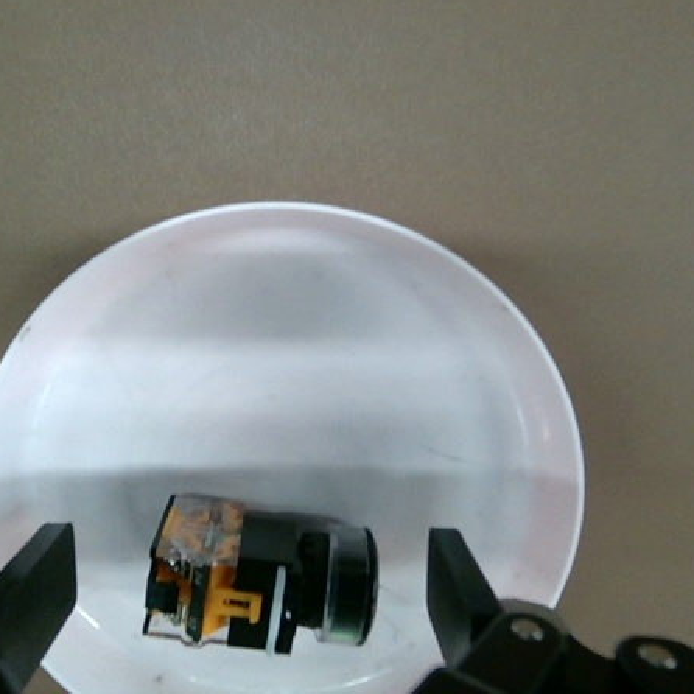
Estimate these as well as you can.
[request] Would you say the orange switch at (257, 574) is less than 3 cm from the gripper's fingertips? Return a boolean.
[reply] true
